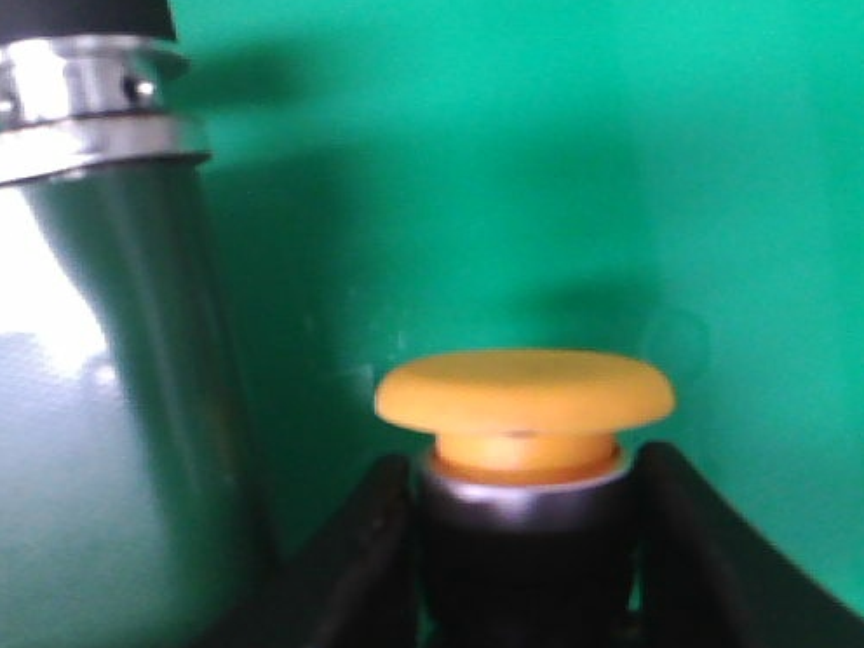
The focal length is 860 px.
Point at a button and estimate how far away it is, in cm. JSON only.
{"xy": [523, 391], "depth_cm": 10.1}
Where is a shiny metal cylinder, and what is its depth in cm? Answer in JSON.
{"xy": [72, 321], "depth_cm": 10.0}
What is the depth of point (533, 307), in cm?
16.2
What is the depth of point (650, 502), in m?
0.102
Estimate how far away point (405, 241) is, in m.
0.158
